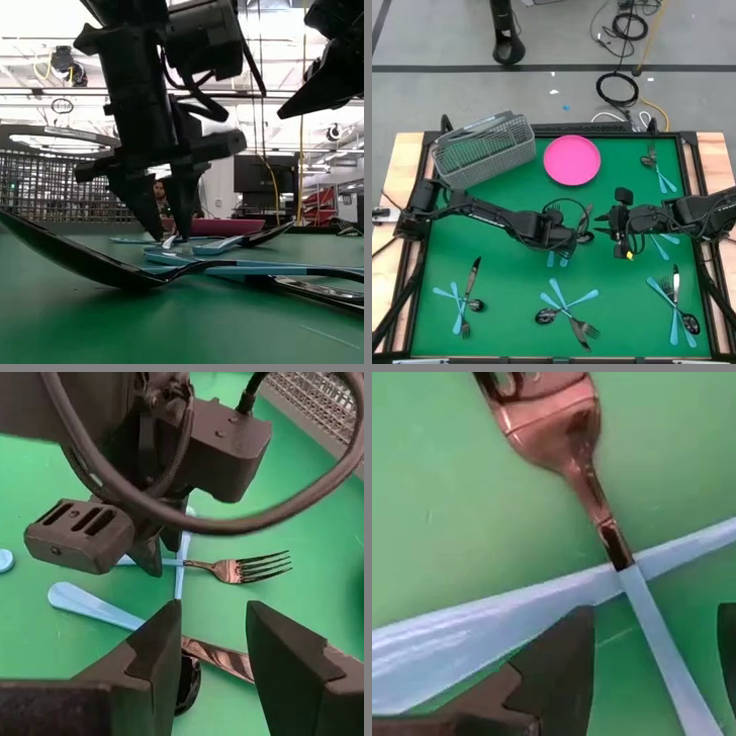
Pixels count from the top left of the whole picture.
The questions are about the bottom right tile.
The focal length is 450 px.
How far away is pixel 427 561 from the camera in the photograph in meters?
0.112

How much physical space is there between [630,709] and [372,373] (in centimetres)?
10.2

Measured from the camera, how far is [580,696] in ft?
0.282

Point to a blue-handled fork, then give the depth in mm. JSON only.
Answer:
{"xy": [584, 462], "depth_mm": 107}

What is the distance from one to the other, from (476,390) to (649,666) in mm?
79

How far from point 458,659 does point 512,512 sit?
37mm

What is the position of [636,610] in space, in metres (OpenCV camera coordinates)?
(0.020, 0.014, 0.107)

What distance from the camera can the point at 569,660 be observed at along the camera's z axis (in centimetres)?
7.5

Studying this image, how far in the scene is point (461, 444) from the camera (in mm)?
111

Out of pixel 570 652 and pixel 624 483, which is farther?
pixel 624 483

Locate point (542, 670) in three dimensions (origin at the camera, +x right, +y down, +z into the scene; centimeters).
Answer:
(-0.1, 1.8, 7.1)

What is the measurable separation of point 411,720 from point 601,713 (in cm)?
8.0

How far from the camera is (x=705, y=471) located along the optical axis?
0.108 meters

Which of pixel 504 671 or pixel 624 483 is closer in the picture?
pixel 504 671

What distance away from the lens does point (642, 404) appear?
0.355 ft

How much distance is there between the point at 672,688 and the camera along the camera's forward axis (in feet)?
0.355

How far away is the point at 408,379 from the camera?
11.2cm
